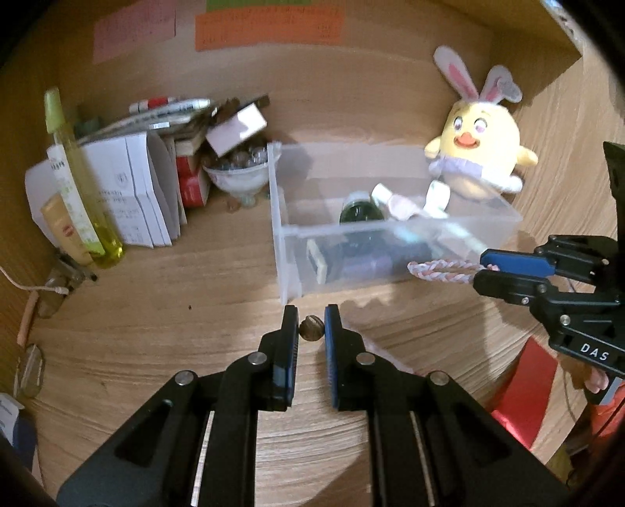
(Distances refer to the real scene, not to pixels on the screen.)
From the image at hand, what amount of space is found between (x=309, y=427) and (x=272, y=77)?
399mm

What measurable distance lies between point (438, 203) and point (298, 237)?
0.236 meters

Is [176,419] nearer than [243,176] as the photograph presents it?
Yes

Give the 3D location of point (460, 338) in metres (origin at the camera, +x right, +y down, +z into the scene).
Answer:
(0.130, 0.076, 0.171)

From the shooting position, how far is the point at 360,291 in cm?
21.0

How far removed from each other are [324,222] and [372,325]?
0.456 ft

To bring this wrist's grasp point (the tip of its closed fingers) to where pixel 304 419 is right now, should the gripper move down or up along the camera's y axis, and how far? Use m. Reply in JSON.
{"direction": "down", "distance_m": 0.075}

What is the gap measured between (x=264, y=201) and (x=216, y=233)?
0.269 ft

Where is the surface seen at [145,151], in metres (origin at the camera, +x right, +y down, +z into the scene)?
(-0.149, -0.090, 0.162)

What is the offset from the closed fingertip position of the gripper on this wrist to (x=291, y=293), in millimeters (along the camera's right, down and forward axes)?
(-17, -1, 64)

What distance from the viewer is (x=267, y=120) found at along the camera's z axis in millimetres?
320

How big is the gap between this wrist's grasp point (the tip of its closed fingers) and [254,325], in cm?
7.2

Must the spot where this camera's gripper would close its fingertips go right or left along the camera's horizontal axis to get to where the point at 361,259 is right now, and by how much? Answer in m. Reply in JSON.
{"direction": "right", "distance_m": 0.038}

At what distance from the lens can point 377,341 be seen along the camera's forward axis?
174mm

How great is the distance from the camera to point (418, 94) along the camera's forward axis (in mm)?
323

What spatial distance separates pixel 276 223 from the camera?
0.488ft

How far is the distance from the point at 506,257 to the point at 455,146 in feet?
0.890

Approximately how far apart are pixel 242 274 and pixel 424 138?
1.333ft

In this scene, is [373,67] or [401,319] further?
[373,67]

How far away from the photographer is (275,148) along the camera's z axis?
10.00 inches

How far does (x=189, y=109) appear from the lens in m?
0.196

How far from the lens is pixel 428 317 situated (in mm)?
189

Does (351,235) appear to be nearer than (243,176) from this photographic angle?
Yes

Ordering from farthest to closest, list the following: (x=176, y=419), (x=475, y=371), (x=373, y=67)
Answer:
(x=373, y=67) → (x=475, y=371) → (x=176, y=419)

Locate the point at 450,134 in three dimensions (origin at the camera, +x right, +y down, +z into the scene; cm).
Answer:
(23.3, -19.9, 32.1)

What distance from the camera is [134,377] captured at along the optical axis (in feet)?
0.435

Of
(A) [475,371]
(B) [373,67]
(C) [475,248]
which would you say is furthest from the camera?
(B) [373,67]
